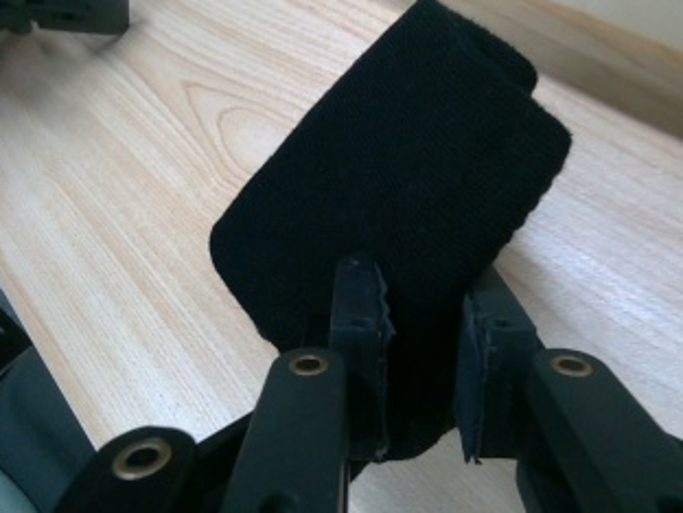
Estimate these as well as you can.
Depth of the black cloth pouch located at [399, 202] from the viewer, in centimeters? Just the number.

9.3

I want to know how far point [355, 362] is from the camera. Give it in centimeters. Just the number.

7.6

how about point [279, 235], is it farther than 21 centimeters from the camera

nope

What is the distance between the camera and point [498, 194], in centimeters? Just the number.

8.6

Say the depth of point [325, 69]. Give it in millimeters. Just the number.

187

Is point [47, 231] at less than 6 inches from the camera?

nope

